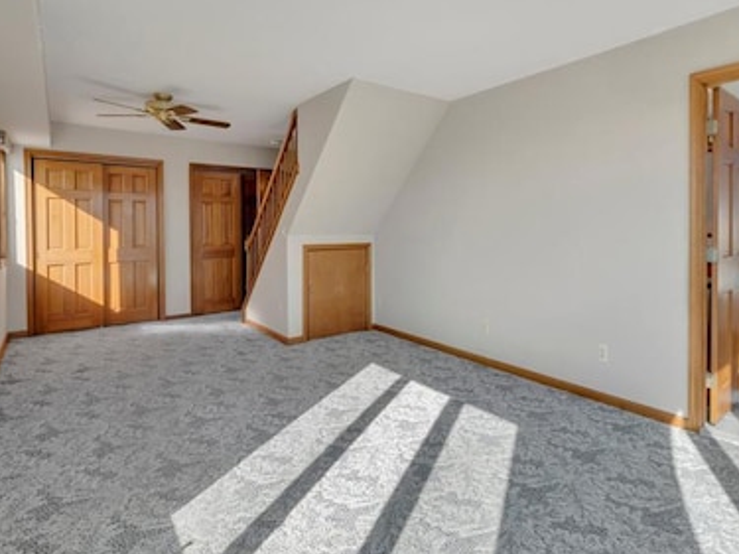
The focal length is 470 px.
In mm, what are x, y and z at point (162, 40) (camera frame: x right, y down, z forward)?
(-1274, -1519, 3058)

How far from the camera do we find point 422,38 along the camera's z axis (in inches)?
110

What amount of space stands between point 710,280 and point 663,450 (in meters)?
1.03

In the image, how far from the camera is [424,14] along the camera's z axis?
2465mm

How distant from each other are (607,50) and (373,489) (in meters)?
2.98

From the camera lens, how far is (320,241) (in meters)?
5.23

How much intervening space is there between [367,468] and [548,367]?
1.72 m

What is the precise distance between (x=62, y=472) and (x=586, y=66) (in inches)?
153

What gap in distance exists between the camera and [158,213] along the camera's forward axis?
6462mm

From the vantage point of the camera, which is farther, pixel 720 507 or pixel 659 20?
pixel 659 20

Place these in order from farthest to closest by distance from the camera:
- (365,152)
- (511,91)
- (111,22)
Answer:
(365,152) → (511,91) → (111,22)

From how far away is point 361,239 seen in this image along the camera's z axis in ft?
18.2

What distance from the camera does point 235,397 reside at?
3.65m

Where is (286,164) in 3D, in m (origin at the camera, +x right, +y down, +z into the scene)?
(-0.81, -1.20, 4.97)

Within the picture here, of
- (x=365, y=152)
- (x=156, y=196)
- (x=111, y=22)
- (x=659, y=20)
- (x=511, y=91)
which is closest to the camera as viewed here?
(x=659, y=20)

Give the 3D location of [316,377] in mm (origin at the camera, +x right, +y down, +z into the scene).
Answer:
(-374, 783, 4016)

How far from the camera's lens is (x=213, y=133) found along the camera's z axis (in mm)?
6018

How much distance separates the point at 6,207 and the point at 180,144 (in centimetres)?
188

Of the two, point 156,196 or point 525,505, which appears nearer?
point 525,505

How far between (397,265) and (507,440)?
9.12 ft

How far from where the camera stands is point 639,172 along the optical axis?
2704mm

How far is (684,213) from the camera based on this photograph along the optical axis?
250 centimetres
